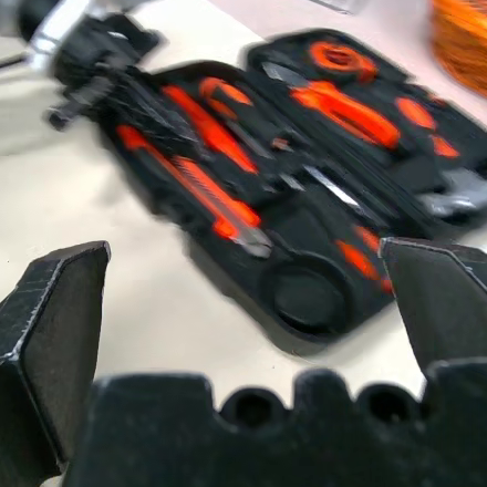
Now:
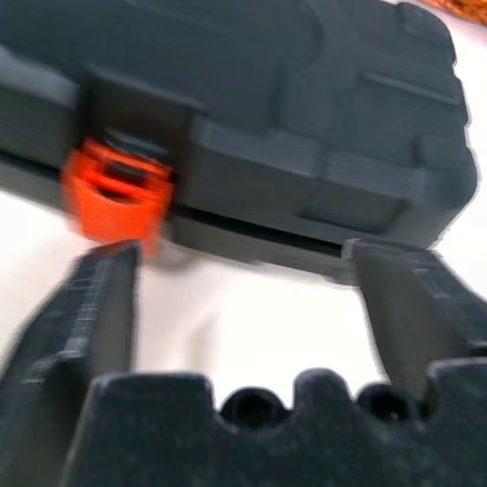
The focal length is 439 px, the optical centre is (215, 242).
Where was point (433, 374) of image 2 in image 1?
on the gripper
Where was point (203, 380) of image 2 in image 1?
on the gripper
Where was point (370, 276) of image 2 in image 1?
on the gripper
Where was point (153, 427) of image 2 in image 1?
on the gripper
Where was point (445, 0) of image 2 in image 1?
out of view
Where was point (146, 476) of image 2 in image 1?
on the gripper
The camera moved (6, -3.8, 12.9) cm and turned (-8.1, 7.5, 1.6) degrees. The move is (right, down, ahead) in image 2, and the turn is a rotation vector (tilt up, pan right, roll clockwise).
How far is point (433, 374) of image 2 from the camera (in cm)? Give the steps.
In image 1: it moves with the camera, so can't triangulate
Depth by eye ≈ 6.2 cm
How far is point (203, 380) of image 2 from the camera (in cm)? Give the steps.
In image 1: it moves with the camera, so can't triangulate
Depth by eye ≈ 6.1 cm
